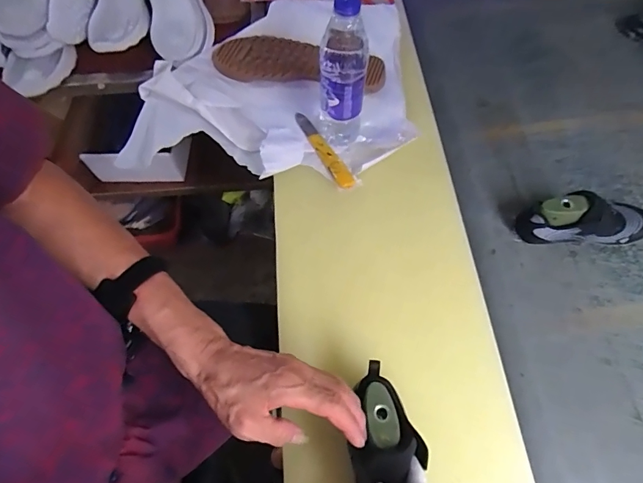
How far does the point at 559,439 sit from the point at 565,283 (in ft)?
0.703

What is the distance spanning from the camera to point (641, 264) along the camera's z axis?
0.628 m

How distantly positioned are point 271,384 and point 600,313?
49.6cm

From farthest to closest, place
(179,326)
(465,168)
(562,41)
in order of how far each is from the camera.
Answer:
(562,41), (465,168), (179,326)

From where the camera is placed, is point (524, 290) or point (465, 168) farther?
point (465, 168)

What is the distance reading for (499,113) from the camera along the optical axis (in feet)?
2.475

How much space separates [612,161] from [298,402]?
2.272ft

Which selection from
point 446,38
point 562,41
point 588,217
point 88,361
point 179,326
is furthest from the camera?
point 446,38

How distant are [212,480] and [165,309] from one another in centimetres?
22.8

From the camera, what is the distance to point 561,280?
2.018ft

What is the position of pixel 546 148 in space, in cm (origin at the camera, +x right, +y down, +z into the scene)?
(39.0, -16.1, 72.5)

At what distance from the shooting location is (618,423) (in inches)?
20.88

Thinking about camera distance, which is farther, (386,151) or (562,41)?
(562,41)

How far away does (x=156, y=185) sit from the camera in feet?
3.277

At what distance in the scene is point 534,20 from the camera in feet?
2.709

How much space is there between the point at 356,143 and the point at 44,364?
49.0 cm

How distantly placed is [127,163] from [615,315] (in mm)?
769

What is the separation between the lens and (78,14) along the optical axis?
725mm

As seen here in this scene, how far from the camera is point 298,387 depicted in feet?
1.198

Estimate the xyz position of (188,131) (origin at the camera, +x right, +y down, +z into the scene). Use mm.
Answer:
(-198, -164, 622)

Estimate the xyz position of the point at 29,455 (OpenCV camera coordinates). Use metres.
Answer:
(-0.193, 0.142, 0.277)

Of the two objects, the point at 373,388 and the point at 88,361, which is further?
the point at 373,388

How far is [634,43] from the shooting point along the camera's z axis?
0.858 meters
